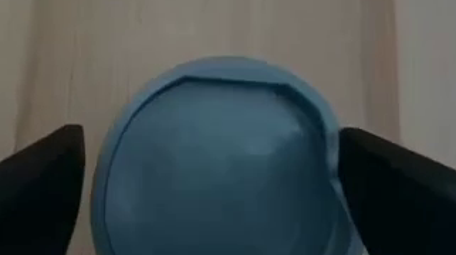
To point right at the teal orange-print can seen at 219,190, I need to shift 0.1 cm to the left and 0.8 cm down.
